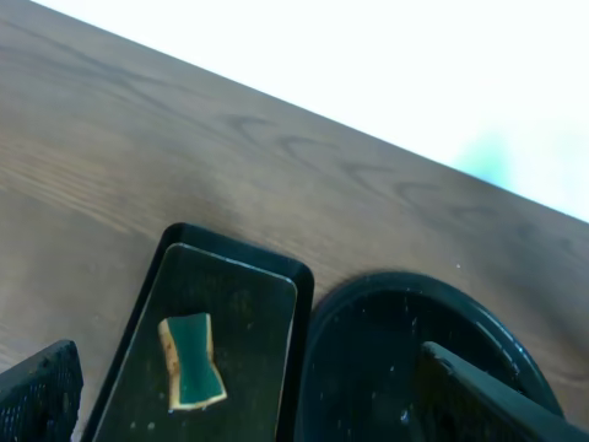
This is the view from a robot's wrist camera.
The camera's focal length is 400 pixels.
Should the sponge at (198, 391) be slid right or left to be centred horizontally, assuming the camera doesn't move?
right
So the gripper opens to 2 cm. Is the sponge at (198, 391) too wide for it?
yes
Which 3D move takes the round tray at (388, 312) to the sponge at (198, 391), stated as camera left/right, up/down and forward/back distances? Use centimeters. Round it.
23 cm left, then 5 cm down, then 13 cm back
